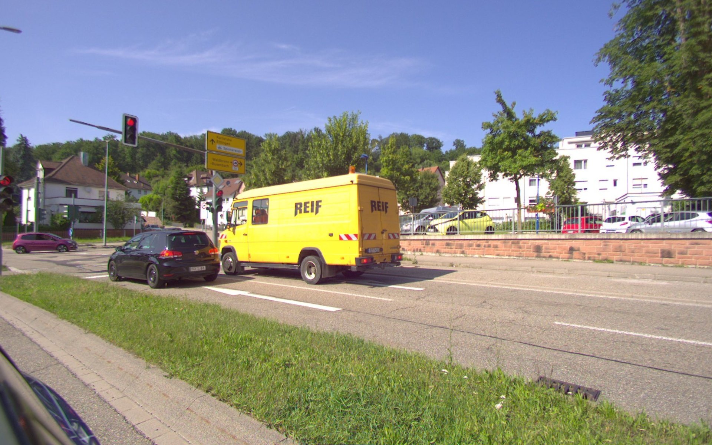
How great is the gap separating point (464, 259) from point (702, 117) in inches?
665

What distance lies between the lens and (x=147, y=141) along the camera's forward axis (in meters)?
17.1

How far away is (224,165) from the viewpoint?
19.6 metres

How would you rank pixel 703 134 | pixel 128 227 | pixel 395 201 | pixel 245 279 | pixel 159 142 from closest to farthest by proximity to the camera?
pixel 395 201 < pixel 245 279 < pixel 159 142 < pixel 703 134 < pixel 128 227

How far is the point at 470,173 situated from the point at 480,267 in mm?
28331

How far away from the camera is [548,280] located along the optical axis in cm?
962

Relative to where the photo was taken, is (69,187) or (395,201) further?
(69,187)

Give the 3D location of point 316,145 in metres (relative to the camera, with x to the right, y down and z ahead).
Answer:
(-2.03, -4.43, 22.18)

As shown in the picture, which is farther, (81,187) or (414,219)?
(81,187)

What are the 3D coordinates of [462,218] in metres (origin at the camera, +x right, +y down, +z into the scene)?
(4.90, -0.11, 16.12)

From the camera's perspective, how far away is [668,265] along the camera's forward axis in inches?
452

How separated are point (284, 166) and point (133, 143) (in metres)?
16.2

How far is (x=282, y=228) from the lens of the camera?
1036cm

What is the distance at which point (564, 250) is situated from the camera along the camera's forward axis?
44.1 ft

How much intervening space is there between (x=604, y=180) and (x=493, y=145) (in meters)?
41.6

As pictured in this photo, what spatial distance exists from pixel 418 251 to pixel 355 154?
7.92 m

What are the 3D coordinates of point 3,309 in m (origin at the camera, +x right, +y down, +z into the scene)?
(-6.63, 1.64, 7.06)

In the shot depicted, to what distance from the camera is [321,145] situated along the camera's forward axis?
892 inches

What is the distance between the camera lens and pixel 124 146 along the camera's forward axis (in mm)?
16057

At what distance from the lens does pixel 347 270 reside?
10.6 m

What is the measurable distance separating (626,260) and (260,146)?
91.1 feet

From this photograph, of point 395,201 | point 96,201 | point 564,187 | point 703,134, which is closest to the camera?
point 395,201

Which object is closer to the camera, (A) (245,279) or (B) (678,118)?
(A) (245,279)
